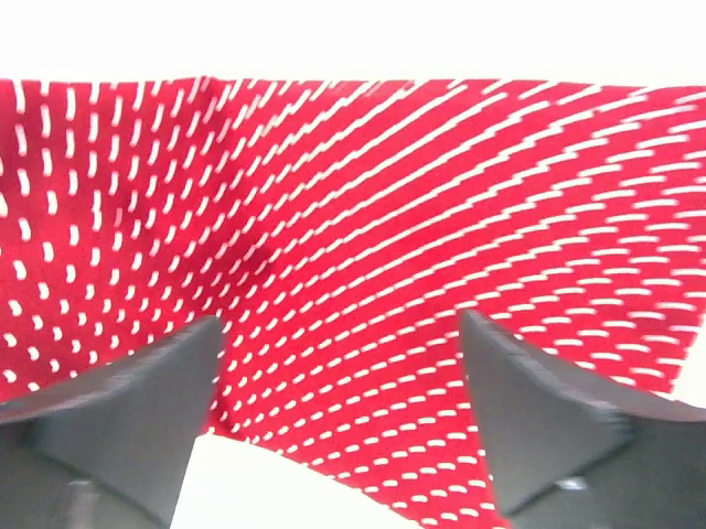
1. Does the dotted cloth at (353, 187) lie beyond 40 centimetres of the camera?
No
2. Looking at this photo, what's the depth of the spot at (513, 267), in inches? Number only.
8.4
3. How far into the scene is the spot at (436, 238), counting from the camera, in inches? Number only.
8.7
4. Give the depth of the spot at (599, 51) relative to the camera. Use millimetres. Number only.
193
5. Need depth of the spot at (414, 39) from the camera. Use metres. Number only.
0.219
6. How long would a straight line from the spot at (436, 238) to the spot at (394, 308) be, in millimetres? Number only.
43
